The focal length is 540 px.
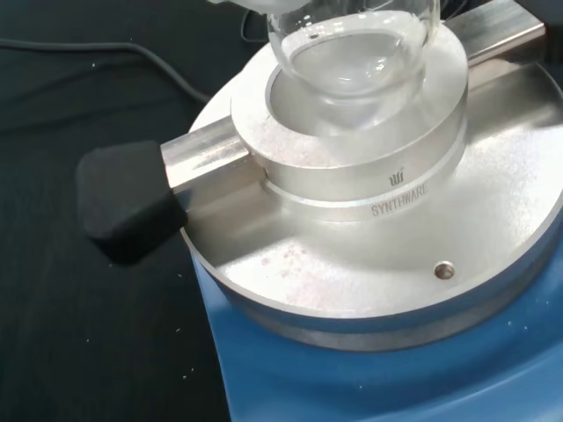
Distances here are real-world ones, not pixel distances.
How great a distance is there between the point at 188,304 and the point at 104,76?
23.6 cm

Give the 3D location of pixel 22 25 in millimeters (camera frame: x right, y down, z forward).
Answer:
(-252, -180, 523)

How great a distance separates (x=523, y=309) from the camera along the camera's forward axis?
0.18 m

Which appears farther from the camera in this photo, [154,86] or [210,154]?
[154,86]

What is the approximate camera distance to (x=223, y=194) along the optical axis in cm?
18.1

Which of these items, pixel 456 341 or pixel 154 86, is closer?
pixel 456 341

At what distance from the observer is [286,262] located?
0.17 meters

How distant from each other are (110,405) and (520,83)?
0.22m

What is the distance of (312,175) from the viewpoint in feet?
0.53

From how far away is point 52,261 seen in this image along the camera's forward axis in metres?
0.32

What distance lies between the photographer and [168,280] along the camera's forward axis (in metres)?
0.29

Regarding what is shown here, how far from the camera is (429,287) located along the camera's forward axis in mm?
155

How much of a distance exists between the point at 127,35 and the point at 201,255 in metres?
0.34

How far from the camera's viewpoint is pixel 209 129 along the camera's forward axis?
0.19 metres

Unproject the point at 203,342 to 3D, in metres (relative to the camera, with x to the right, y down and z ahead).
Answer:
(-0.039, 0.064, 0.265)

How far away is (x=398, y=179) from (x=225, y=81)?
259 mm

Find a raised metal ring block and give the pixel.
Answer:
[351,167]

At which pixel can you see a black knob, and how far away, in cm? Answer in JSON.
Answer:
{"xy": [127, 201], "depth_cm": 17.2}

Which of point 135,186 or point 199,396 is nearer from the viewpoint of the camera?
point 135,186
